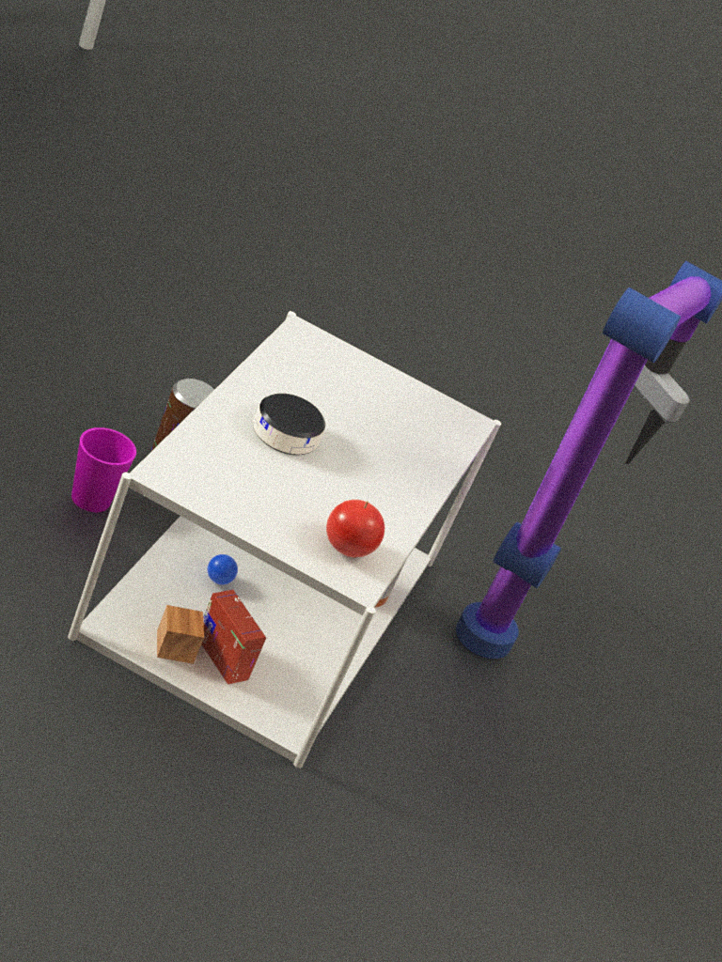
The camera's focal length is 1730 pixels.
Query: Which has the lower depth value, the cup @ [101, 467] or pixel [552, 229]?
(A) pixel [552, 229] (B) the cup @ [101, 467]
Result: B
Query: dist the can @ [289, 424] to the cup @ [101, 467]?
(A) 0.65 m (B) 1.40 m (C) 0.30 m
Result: C
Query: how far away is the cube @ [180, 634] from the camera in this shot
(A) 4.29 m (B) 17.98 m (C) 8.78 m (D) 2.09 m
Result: D
